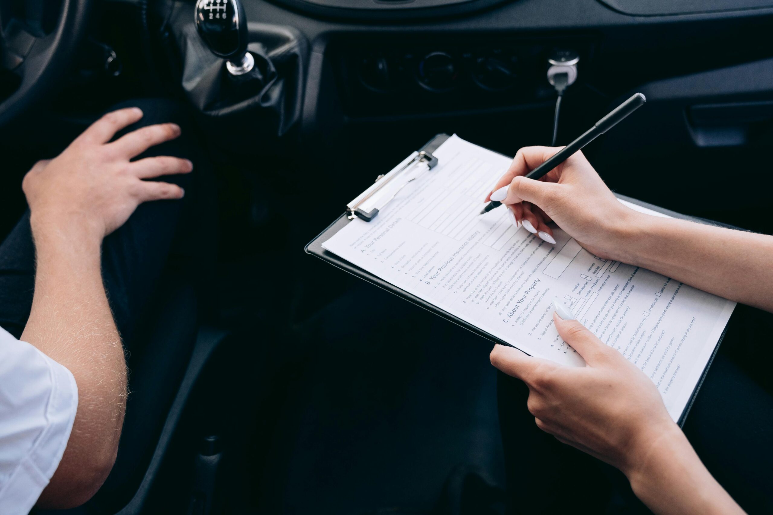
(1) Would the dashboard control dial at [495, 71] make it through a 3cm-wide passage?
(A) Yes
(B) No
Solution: B
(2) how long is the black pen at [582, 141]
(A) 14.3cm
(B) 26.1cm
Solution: A
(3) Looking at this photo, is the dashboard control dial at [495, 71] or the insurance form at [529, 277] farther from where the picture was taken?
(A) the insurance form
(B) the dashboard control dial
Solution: B
